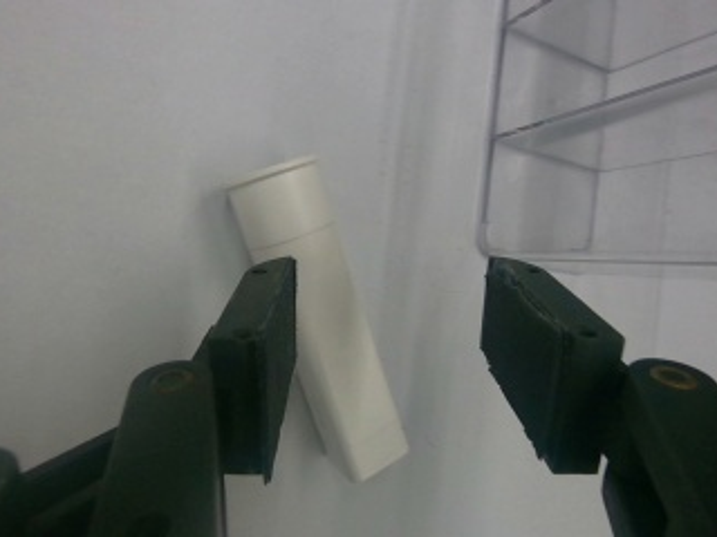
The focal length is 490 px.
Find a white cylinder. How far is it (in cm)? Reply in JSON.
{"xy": [278, 200], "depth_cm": 12.0}
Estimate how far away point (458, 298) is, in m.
0.175
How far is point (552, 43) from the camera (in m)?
0.189
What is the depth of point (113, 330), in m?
0.128
